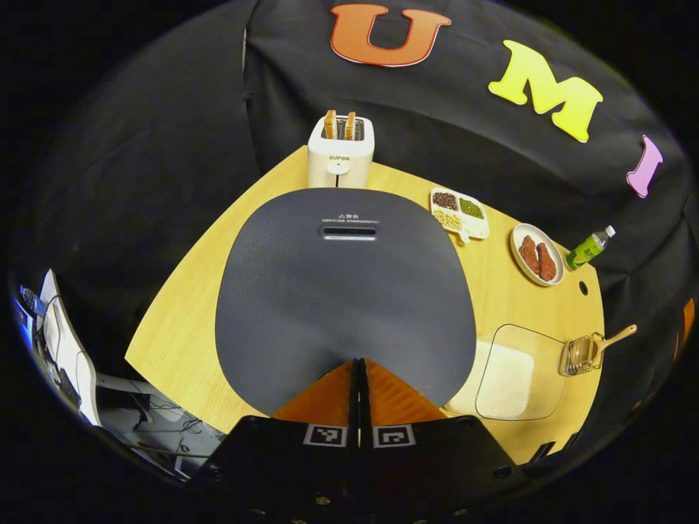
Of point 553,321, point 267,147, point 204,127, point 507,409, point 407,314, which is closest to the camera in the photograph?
point 407,314

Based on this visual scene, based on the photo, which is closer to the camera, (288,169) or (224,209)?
(288,169)

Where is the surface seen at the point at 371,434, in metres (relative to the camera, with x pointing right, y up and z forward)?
(0.006, -0.070, 0.061)

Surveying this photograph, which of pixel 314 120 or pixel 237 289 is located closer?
pixel 237 289

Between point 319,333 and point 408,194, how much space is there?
46.2 cm

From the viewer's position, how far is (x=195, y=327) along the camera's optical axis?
28.6cm

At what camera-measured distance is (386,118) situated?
510 millimetres

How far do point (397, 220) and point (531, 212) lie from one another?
677 mm

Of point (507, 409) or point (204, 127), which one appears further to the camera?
point (204, 127)

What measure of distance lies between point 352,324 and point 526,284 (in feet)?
1.466

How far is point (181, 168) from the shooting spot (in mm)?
509

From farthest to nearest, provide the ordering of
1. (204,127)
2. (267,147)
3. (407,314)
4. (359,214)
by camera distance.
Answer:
(267,147), (204,127), (359,214), (407,314)

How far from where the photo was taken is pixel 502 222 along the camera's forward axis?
1.646 ft

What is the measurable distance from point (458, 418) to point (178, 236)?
2.952ft

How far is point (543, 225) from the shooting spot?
0.584 metres

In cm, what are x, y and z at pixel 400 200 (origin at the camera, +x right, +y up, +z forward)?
(4.8, 6.8, 21.5)

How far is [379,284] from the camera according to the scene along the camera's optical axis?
0.165 m

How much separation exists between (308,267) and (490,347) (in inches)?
13.16

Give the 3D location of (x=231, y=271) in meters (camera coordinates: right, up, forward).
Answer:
(-0.091, -0.008, 0.162)

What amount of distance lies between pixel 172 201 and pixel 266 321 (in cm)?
70.8

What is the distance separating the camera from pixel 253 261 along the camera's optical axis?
0.169 m

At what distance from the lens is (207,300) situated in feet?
1.026

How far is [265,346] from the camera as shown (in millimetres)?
135
